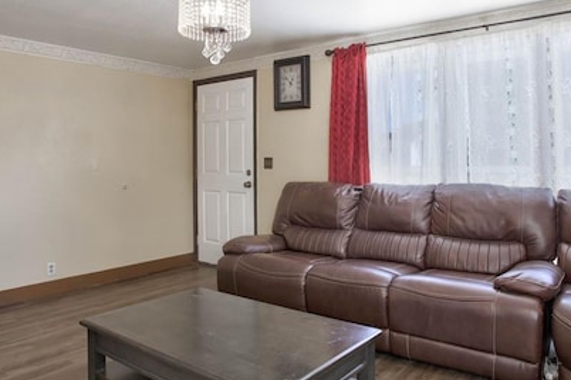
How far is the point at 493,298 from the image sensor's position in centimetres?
233

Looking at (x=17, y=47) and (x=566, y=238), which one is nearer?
(x=566, y=238)

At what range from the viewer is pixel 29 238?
4.13 metres

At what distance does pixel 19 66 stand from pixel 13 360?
253 cm

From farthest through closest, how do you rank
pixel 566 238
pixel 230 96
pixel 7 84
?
pixel 230 96 > pixel 7 84 > pixel 566 238

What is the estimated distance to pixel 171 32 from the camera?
3.72 meters

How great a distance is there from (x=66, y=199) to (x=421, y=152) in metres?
3.35

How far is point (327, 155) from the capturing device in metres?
4.12

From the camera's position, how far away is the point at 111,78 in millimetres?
4625

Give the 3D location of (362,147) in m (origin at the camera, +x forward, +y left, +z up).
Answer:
(3.78, -0.69, 0.38)

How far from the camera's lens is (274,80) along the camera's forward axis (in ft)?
14.5

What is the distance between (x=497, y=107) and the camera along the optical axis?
121 inches

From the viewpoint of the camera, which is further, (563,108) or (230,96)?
(230,96)

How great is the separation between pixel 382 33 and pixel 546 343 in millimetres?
2664

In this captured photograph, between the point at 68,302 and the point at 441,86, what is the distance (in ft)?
12.1

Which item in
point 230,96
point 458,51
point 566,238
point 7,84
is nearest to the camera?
point 566,238

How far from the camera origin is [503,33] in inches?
119

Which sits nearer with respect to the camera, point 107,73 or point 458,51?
point 458,51

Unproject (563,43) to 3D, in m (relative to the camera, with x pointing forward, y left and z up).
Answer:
(2.79, -1.89, 1.00)

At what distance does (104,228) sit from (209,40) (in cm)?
307

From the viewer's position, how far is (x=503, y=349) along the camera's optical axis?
7.44 ft

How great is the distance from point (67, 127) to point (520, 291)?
4096mm

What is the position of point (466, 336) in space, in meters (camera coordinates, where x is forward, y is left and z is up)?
(2.38, -1.02, -0.82)
